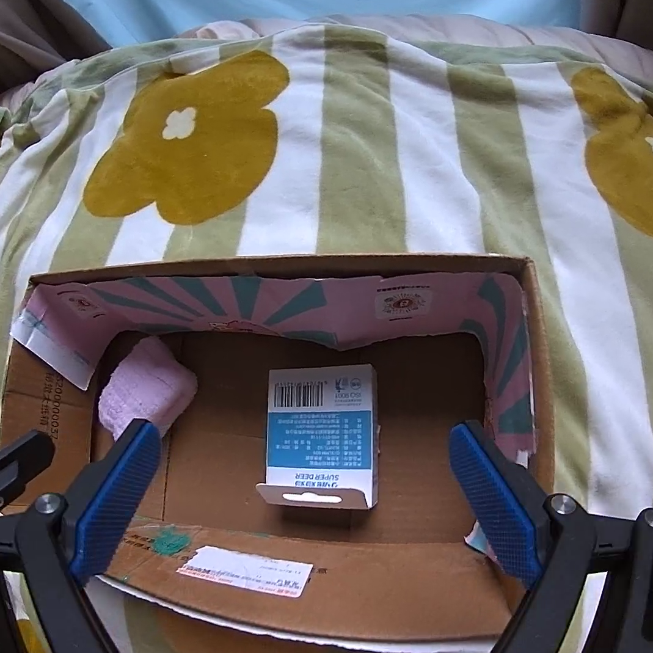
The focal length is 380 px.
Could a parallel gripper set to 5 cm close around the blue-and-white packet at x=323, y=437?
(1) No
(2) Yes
1
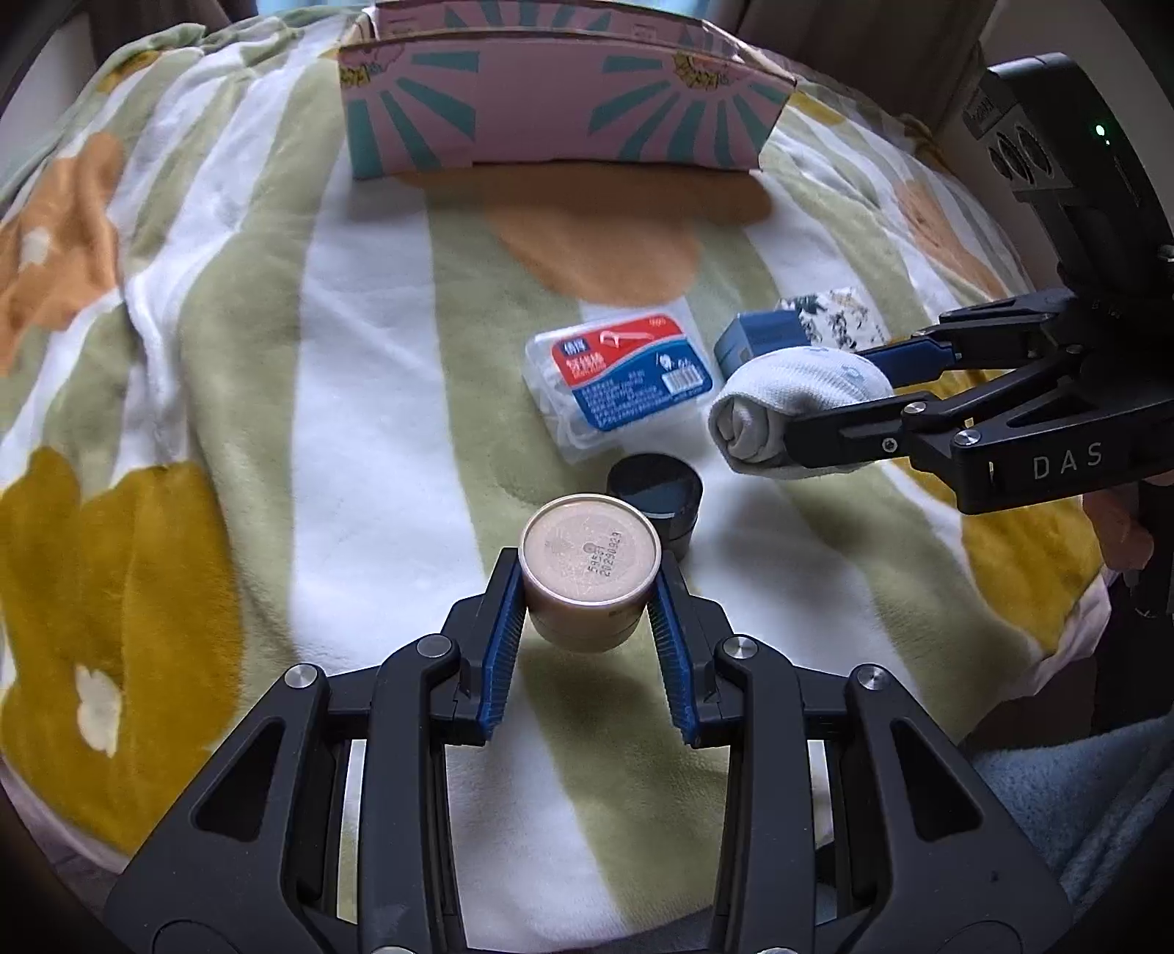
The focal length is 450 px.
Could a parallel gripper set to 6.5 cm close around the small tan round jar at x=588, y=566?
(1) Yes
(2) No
1
